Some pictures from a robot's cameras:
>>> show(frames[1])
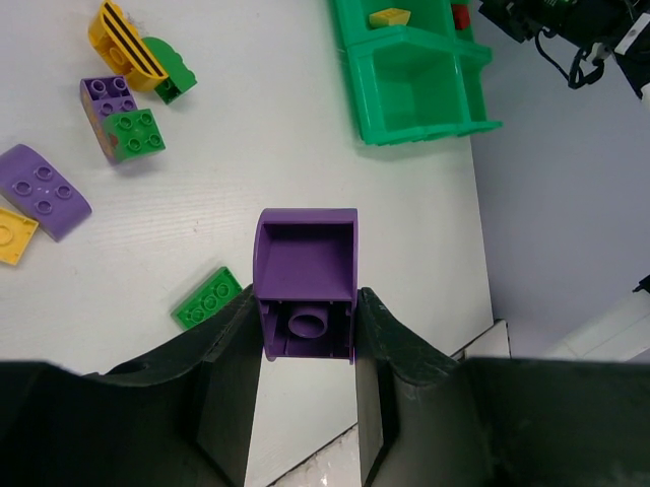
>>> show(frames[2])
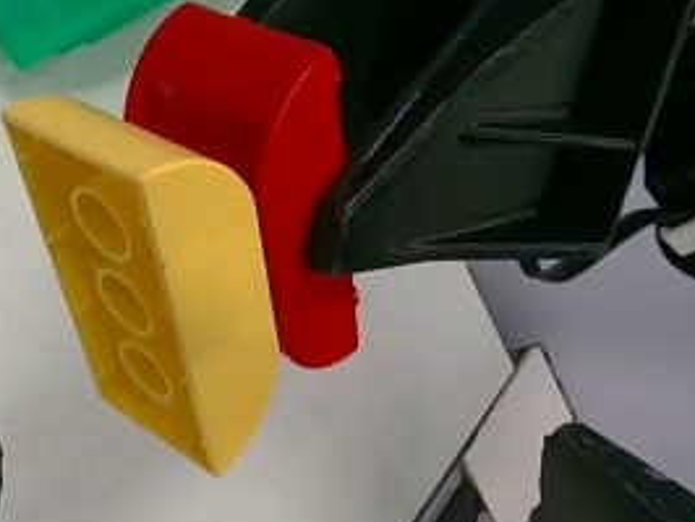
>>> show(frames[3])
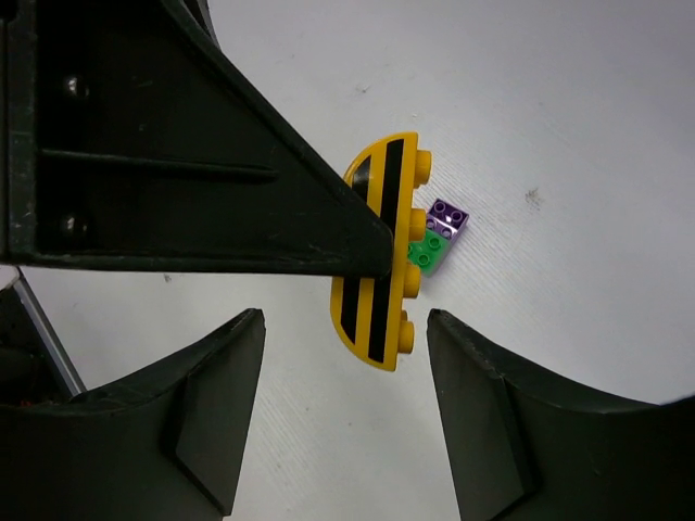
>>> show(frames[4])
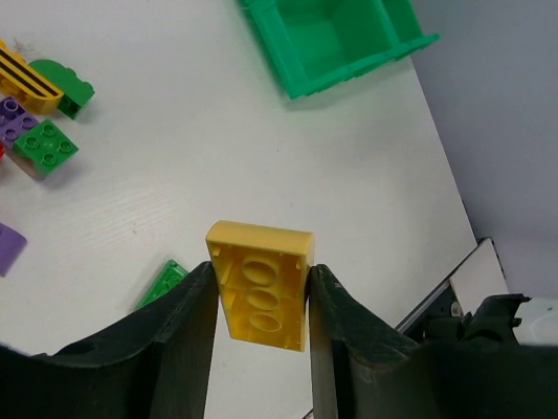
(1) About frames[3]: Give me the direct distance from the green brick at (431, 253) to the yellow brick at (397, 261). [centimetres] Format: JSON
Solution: {"result_cm": 22.8}
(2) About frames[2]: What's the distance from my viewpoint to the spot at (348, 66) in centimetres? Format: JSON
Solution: {"result_cm": 21.2}
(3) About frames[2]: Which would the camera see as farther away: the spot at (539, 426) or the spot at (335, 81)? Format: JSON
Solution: {"result": "spot at (539, 426)"}
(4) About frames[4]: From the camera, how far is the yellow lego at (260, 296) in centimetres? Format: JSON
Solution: {"result_cm": 13.8}
